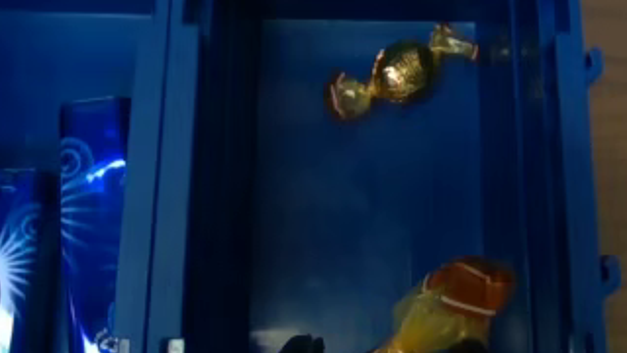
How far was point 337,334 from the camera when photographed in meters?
0.214

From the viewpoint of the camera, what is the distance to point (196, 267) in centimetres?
15.0

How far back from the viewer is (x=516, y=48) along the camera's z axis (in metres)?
0.180

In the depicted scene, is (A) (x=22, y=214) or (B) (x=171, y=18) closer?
(B) (x=171, y=18)

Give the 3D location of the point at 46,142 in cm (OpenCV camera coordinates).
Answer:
(-8.8, -1.2, 22.8)

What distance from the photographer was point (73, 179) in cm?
19.5

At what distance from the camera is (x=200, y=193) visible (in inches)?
6.06

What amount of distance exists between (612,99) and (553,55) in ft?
0.316

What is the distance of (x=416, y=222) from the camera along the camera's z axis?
22.0 cm

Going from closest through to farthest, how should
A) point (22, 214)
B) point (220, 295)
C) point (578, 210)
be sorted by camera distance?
point (578, 210) → point (220, 295) → point (22, 214)

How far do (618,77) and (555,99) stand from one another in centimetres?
10.3

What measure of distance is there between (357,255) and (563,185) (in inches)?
3.59

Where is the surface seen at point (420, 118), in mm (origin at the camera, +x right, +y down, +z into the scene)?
(39, -21, 226)

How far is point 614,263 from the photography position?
14.0 centimetres

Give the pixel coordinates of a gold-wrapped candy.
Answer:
(432, 314)

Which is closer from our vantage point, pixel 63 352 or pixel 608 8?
pixel 63 352

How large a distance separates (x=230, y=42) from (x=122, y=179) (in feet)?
0.164

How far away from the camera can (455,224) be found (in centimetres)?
21.9
